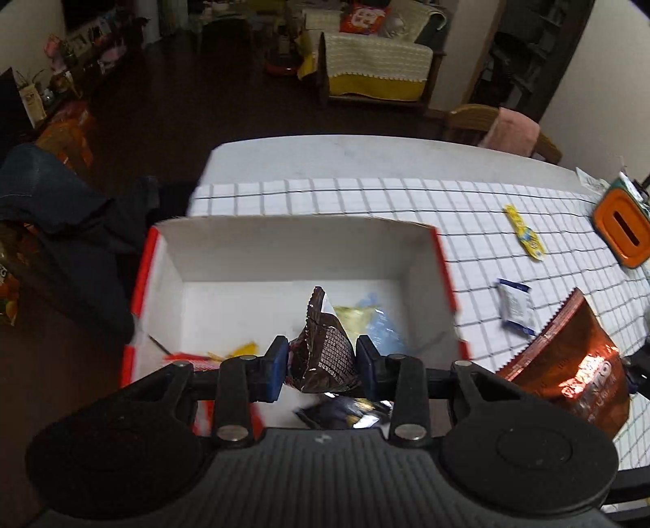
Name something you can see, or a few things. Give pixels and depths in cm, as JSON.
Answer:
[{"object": "blue-and-white sachet", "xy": [515, 304], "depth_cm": 34.8}, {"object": "yellow packet", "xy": [524, 236], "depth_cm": 42.9}, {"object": "box", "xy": [423, 260], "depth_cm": 30.4}, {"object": "brown packet", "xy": [323, 358], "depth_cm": 13.1}]

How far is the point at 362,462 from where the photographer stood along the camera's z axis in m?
0.051

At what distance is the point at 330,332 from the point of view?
0.464 feet

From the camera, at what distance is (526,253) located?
42.2 cm

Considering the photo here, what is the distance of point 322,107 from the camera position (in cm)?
179.9

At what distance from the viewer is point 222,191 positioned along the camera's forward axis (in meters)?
0.417

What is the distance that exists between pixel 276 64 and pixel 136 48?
7.138 ft

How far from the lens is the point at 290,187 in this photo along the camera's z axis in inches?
17.00

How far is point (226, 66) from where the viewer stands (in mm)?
2165

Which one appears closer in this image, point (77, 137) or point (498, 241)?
point (498, 241)

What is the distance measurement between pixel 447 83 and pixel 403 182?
6.231 ft

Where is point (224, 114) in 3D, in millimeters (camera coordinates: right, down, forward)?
(-627, -1018, 1725)

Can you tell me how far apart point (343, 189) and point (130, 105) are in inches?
93.49

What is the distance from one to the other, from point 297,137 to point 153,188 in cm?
48.9

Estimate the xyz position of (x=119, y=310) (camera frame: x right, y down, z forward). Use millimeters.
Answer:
(-474, 94, 599)

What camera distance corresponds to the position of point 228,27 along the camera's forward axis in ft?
8.459

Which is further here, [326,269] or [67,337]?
[67,337]
